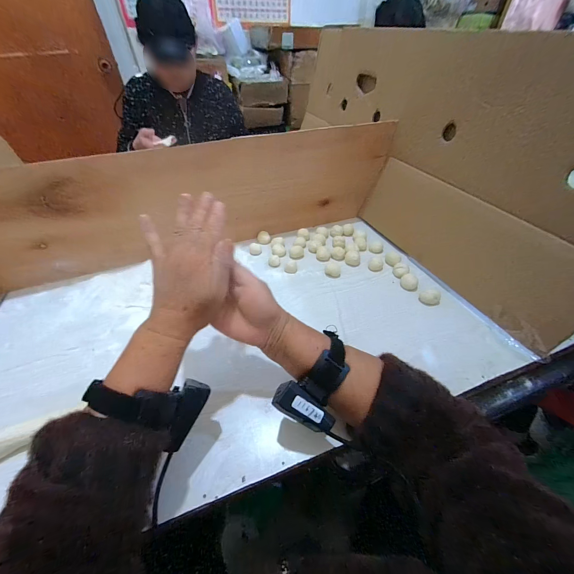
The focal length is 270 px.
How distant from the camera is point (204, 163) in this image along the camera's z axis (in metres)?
0.486

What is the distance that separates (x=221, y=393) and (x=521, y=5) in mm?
2762

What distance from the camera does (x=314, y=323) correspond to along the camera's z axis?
47.2 cm

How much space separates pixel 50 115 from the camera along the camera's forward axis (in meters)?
1.485

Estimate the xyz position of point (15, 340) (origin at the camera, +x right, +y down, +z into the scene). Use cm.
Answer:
(-45.8, 9.0, 44.7)

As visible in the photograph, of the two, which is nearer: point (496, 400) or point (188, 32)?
point (496, 400)

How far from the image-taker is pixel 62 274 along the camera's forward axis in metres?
0.538

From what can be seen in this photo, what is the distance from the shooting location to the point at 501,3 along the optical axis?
5.376ft

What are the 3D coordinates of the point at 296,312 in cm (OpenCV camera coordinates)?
(1.8, 4.7, 48.5)

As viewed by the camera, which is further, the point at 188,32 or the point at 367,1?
the point at 367,1

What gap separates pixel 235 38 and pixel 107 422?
1.960 meters

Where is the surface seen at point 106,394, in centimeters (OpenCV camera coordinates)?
(-16.8, 10.1, 24.7)

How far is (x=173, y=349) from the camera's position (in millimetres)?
274

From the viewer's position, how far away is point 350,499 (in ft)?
1.098

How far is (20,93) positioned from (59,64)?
251mm

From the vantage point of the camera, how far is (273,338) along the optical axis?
31.6 centimetres

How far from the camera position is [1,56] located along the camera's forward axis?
1.268 meters

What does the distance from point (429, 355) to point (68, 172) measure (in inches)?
25.23

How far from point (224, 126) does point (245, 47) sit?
91.9 cm

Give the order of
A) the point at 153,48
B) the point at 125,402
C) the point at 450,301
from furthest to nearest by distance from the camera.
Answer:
1. the point at 153,48
2. the point at 450,301
3. the point at 125,402

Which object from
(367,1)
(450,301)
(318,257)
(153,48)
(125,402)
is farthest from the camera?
(367,1)

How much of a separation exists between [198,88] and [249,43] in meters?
1.024
